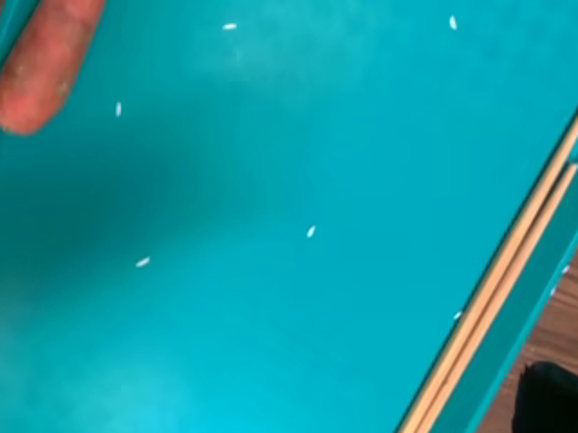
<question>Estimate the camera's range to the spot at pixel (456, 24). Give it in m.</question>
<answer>about 0.284m</answer>
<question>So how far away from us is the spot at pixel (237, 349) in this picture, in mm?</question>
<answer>about 309mm</answer>
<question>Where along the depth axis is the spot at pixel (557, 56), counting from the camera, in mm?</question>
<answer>about 302mm</answer>
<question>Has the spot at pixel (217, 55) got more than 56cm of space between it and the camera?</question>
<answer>no</answer>
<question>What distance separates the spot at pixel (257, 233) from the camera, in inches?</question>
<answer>about 11.5in</answer>
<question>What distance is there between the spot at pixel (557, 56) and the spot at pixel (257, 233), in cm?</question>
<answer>about 17.6cm</answer>
